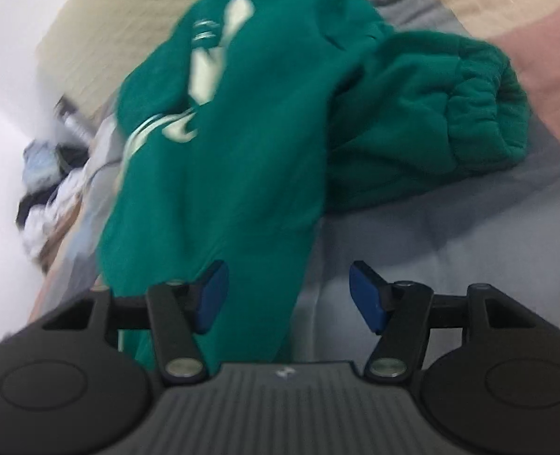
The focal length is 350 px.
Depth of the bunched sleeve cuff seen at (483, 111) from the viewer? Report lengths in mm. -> ~147 millimetres
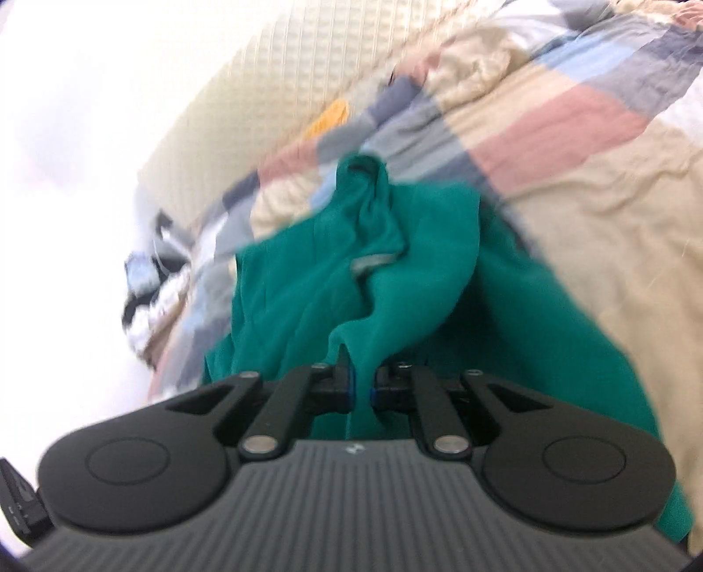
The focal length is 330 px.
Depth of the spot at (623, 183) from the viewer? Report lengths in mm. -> ~230 millimetres
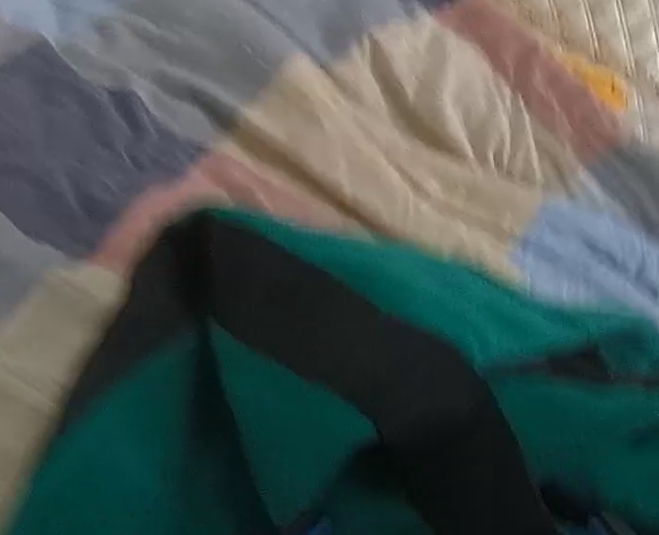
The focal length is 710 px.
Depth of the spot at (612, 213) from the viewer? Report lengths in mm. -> ~657 millimetres
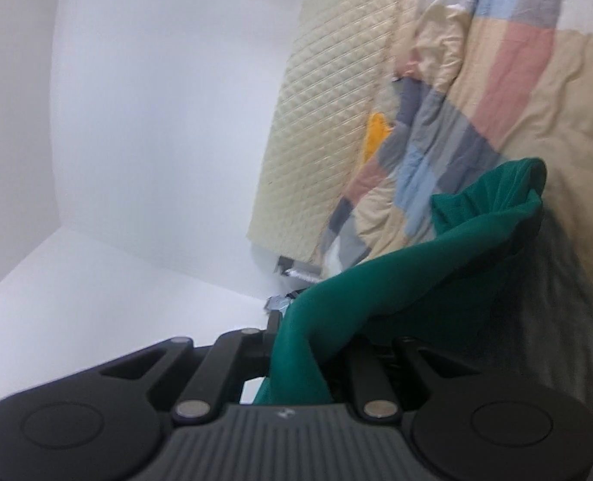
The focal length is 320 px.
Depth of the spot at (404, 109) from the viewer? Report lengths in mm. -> ~829 millimetres
